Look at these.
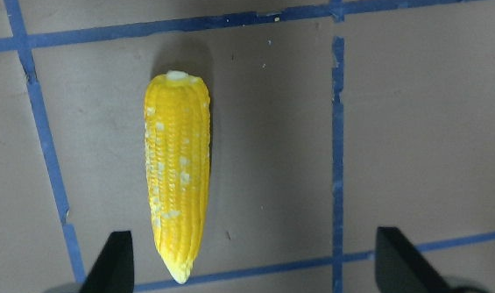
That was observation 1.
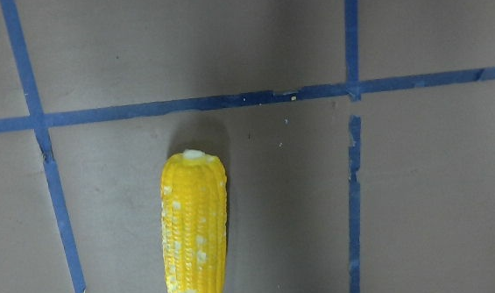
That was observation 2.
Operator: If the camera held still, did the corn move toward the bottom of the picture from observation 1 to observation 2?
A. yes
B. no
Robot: A. yes
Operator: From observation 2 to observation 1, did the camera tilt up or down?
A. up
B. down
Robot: B. down
